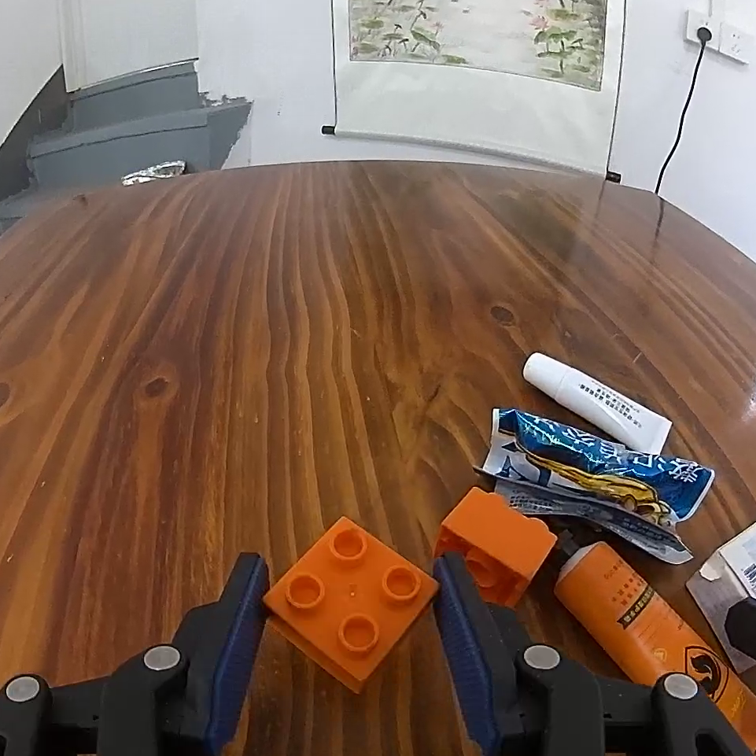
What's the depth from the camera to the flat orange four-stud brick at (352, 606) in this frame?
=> Looks like 10.6 cm.
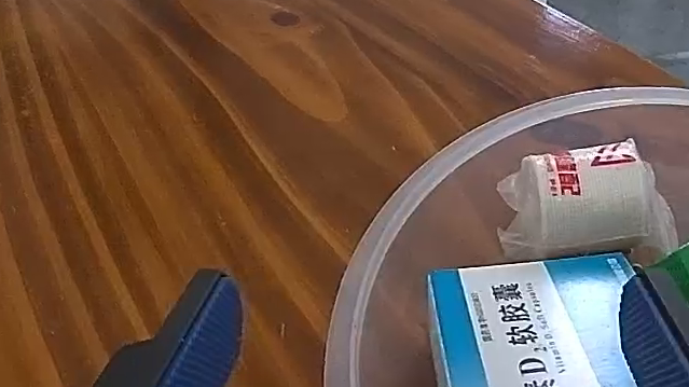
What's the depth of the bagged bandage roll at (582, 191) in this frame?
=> Looks like 21.1 cm.
